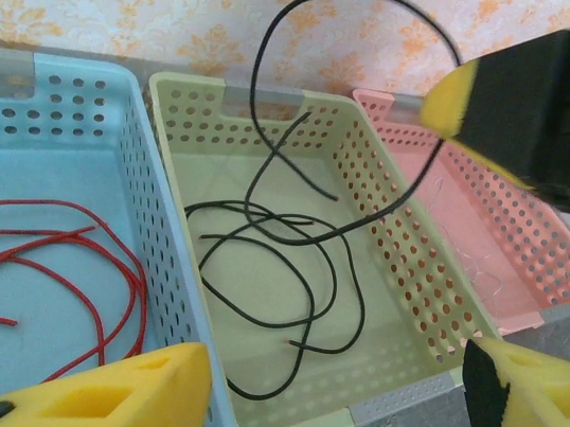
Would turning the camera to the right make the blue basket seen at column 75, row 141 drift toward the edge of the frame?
Yes
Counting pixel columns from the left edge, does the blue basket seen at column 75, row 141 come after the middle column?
No
